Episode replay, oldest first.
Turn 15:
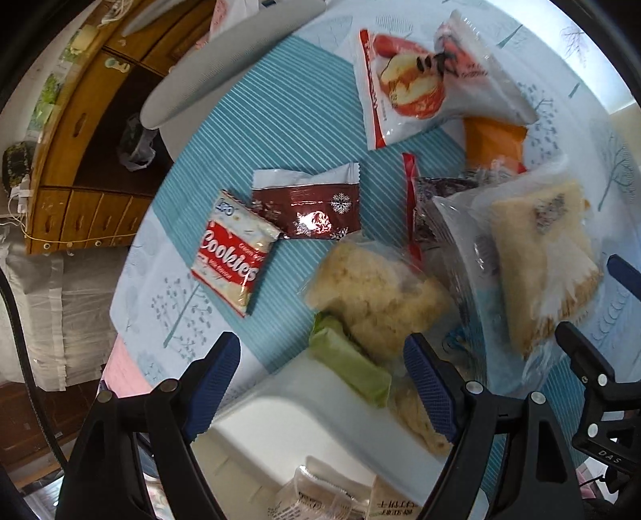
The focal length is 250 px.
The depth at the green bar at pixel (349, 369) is 132 millimetres.
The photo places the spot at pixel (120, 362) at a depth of 486 millimetres.
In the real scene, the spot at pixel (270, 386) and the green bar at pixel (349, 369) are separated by 49 millimetres, point to point.
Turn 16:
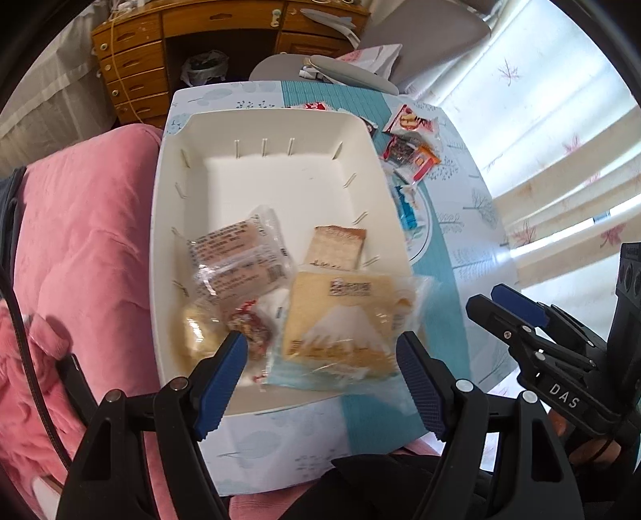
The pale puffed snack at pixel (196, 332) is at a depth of 190 millimetres.
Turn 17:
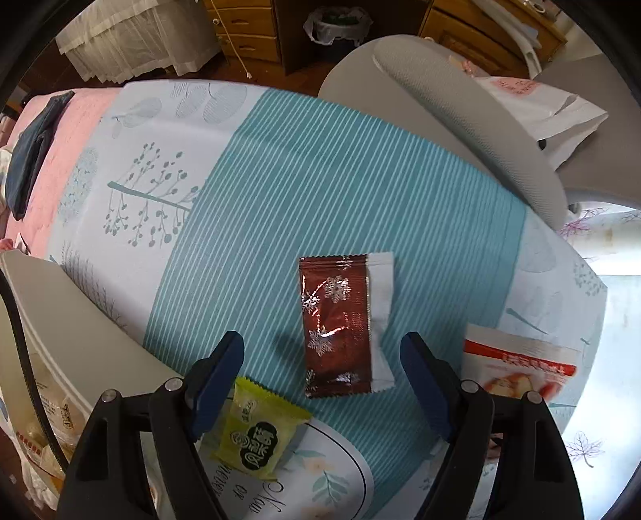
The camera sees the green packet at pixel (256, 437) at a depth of 118 millimetres.
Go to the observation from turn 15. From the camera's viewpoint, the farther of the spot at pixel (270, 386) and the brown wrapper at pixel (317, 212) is the brown wrapper at pixel (317, 212).
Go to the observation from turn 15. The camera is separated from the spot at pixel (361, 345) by 140 millimetres.
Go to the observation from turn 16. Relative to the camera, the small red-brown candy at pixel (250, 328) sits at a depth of 238 millimetres.
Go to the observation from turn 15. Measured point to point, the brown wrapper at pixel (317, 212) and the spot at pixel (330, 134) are 64 millimetres apart.
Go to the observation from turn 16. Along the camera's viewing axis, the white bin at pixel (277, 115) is 269 millimetres out.
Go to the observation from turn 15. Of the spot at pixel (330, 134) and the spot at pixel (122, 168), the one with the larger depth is the spot at pixel (122, 168).
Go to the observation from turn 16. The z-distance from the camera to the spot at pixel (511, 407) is 56 millimetres.
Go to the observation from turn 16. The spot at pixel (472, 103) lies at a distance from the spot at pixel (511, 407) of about 674 millimetres.
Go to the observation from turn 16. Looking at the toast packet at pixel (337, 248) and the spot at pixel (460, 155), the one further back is the spot at pixel (460, 155).
